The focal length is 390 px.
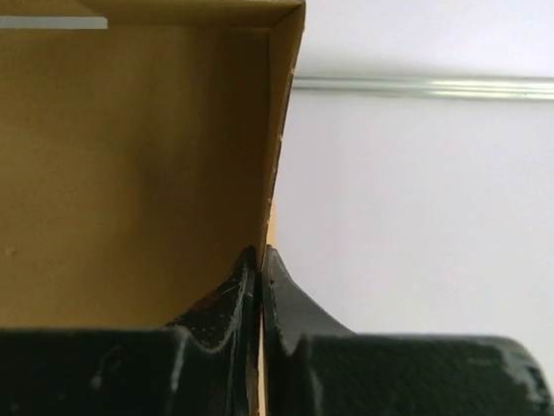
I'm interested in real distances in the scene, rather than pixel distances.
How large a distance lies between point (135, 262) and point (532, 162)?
736mm

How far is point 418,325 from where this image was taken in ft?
2.015

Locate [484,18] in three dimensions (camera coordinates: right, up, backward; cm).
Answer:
(35.2, 32.1, -65.8)

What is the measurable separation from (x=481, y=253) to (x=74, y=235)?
2.135ft

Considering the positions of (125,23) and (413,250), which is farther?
(413,250)

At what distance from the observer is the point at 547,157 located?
693 mm

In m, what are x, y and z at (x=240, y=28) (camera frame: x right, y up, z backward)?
(-0.016, 0.076, -0.163)

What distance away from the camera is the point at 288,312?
3.52 inches

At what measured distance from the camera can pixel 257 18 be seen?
153 millimetres

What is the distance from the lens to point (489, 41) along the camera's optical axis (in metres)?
0.696

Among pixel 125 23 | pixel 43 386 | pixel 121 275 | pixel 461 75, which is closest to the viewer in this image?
pixel 43 386

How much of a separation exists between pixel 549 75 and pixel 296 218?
56.6 centimetres

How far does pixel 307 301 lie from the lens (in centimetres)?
9.7

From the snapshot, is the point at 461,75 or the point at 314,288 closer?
the point at 314,288

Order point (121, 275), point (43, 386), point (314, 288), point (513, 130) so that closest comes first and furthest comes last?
point (43, 386), point (121, 275), point (314, 288), point (513, 130)

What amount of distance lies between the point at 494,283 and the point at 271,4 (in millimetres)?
640

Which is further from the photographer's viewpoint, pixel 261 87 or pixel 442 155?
pixel 442 155

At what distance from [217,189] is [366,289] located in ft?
1.631

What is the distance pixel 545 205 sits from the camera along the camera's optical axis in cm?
67.3

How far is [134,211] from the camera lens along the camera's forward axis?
0.183 meters

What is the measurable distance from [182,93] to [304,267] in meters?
0.495

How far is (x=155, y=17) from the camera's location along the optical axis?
158 millimetres

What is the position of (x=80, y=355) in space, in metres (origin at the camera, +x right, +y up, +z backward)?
(-0.016, -0.012, -0.032)
